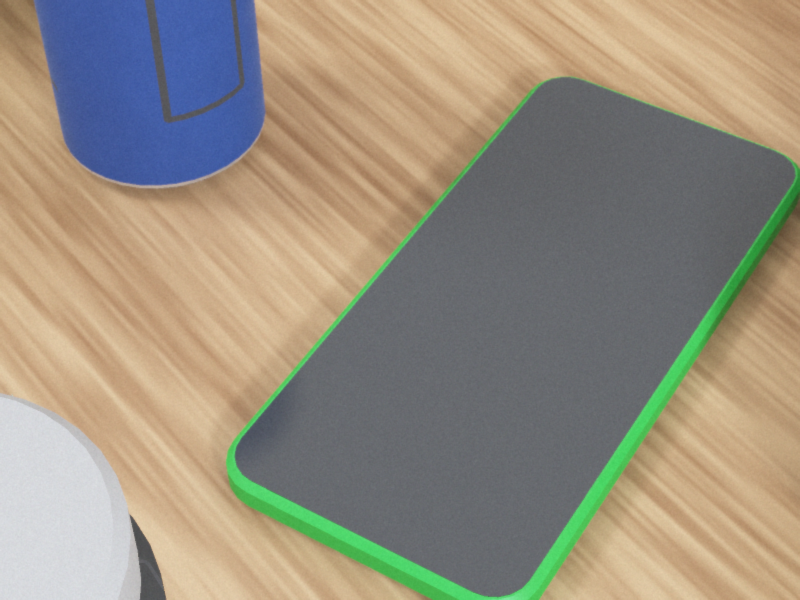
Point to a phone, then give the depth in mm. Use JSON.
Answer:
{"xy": [517, 344], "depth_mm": 398}

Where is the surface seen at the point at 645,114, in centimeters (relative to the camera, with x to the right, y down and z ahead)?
(6.3, -4.8, 45.0)

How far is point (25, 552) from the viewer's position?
0.228m

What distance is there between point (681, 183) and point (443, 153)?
63mm

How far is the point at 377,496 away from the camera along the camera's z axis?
37.0cm

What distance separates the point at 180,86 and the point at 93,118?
0.082 ft

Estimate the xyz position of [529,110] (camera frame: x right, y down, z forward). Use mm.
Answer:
(33, -49, 452)

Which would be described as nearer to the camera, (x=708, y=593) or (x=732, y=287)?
(x=708, y=593)

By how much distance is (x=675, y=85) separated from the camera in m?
0.470

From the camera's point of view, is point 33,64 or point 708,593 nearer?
point 708,593

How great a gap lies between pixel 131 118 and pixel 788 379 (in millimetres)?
167

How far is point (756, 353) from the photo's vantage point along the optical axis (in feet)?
1.331

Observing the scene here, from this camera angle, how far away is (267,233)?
0.435m

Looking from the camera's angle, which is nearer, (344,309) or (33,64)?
(344,309)

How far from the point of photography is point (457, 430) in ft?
1.252

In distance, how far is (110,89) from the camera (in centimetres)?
41.8

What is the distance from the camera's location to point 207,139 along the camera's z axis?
0.434 m

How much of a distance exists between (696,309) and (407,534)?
0.299 ft
